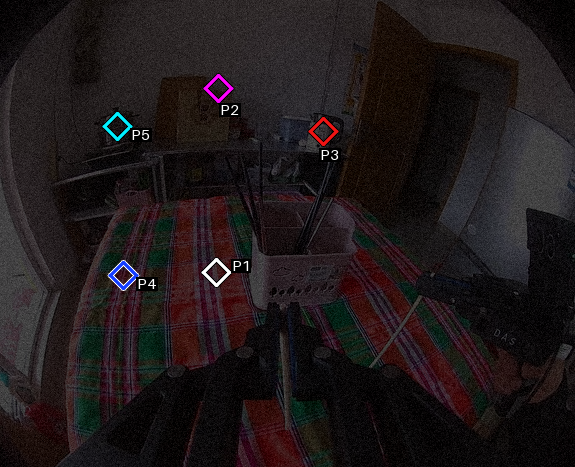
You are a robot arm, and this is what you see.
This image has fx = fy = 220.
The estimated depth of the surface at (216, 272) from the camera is 37.9 centimetres.
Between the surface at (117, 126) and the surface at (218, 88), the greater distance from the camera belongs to the surface at (218, 88).
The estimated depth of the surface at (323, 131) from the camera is 114.6 centimetres.
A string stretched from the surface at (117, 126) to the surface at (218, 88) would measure 71.1 centimetres.
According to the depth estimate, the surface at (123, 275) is 33.1 centimetres from the camera.
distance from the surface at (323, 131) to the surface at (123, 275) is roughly 122.7 centimetres
